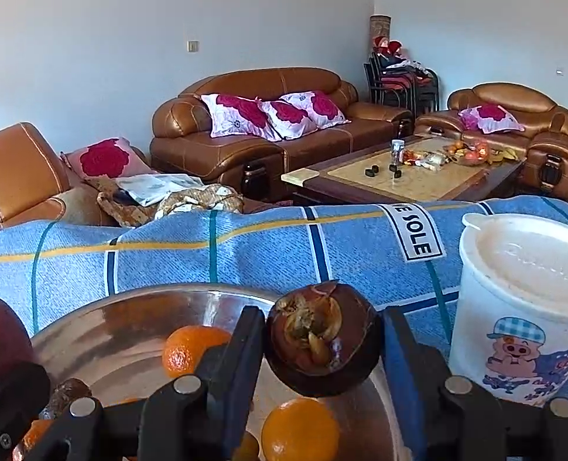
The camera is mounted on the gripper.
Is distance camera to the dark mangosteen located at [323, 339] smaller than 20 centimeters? Yes
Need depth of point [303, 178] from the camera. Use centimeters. 151.8 centimeters
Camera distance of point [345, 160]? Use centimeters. 174.9 centimeters
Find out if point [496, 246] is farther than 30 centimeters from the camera No
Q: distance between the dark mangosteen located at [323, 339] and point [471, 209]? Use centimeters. 23.5 centimeters
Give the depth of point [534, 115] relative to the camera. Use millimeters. 2609 millimeters
